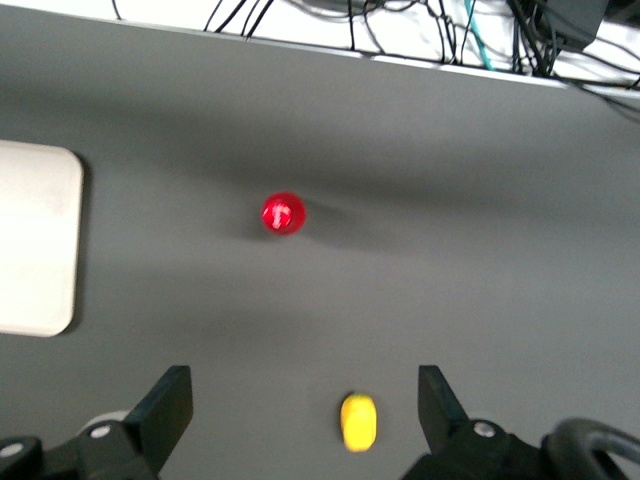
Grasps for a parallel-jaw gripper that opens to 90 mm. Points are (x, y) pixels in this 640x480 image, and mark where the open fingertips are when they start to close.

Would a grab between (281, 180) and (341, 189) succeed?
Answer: No

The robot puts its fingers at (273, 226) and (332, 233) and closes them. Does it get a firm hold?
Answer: No

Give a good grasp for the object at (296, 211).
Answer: [[282, 183], [282, 243]]

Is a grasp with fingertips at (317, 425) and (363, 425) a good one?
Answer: No

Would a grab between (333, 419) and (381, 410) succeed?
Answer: Yes

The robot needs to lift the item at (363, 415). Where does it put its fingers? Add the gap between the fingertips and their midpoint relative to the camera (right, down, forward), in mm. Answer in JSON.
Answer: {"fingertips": [[333, 418], [379, 416]], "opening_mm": 68, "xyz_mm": [48, 262, 568]}

